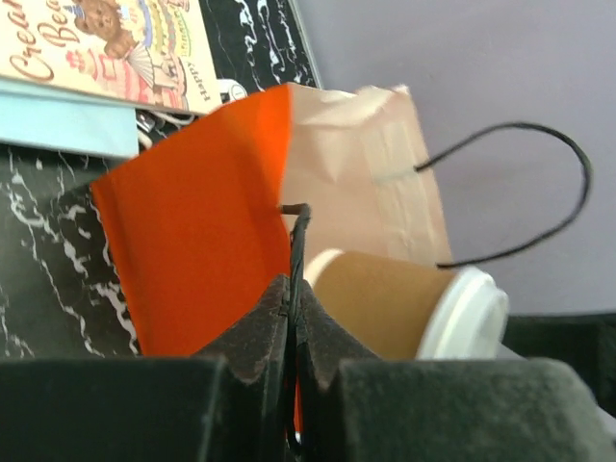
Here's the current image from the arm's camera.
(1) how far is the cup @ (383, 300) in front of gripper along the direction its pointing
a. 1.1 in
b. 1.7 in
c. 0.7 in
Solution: a. 1.1 in
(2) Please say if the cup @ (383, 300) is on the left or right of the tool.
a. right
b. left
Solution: a. right
